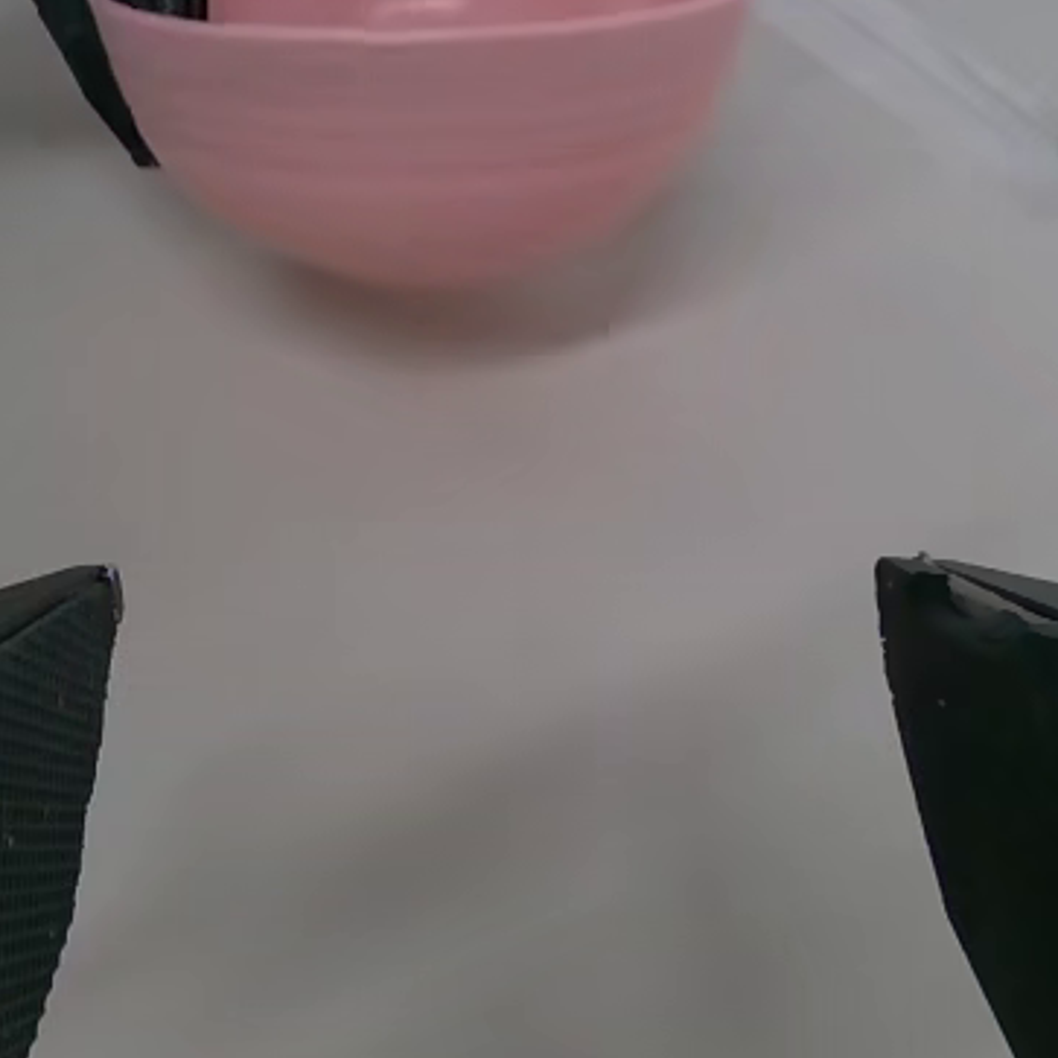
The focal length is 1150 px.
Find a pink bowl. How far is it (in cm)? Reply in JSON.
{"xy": [543, 132], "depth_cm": 21.7}
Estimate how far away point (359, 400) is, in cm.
26.0
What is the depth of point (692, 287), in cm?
30.0
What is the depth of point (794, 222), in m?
0.32
